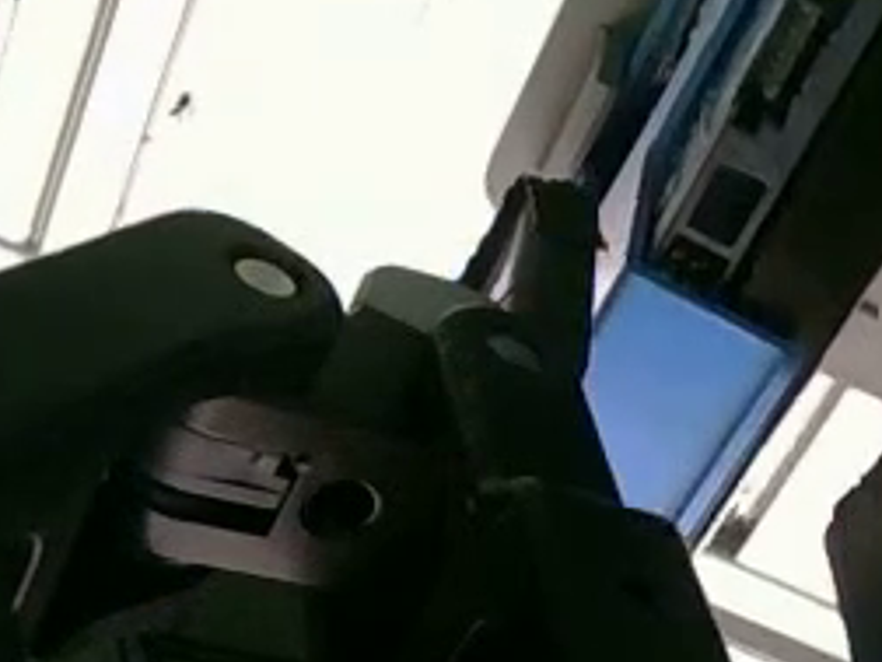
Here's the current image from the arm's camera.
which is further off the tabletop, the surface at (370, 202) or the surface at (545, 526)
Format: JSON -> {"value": "surface at (545, 526)"}
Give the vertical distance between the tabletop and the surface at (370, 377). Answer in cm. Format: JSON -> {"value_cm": 19.5}
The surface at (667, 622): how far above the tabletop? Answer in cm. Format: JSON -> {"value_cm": 22.4}
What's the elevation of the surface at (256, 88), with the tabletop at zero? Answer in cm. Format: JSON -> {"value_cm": 0.0}
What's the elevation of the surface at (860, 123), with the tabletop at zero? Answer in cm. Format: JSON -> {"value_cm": 15.6}
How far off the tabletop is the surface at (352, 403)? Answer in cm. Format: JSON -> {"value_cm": 19.9}
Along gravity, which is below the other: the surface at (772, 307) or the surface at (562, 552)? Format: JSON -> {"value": "surface at (772, 307)"}
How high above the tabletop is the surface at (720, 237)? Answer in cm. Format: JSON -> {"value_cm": 15.6}
